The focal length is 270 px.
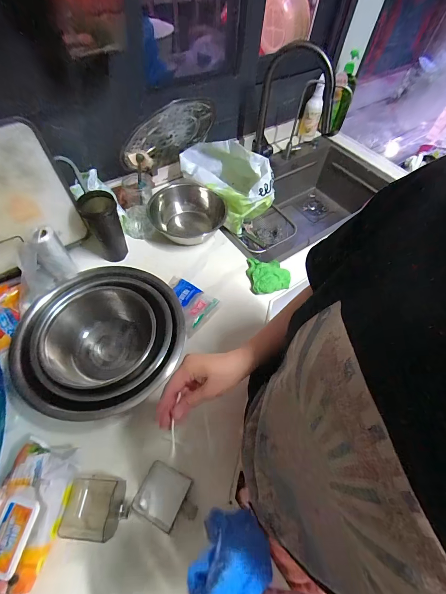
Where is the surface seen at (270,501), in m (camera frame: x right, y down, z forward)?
(0.063, 0.273, 0.367)

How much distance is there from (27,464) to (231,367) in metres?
0.402

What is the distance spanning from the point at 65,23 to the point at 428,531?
831 mm

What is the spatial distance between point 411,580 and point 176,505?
1.226 ft

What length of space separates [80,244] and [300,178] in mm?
945

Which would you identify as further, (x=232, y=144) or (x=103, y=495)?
(x=232, y=144)

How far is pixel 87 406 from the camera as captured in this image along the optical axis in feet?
1.670

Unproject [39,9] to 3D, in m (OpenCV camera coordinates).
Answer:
(-0.319, -0.498, 0.475)

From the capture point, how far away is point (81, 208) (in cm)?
64.7

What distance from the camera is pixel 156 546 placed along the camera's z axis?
455 mm

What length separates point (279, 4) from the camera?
3.064ft

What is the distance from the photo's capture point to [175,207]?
0.870 m

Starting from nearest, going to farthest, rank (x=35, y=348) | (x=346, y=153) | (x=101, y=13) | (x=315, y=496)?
(x=315, y=496) < (x=35, y=348) < (x=101, y=13) < (x=346, y=153)

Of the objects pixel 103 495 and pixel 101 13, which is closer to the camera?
pixel 103 495

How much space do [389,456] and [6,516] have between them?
0.577 m

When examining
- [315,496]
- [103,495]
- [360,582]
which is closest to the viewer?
[360,582]

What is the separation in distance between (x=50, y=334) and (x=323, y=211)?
45.30 inches

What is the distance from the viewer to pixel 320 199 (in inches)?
49.15

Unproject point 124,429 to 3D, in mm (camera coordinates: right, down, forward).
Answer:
(-198, 266, 549)

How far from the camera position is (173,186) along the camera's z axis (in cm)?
84.8

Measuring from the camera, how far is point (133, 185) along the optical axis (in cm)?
85.5

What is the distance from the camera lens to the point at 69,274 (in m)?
0.693

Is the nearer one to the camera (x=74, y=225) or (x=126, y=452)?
(x=126, y=452)
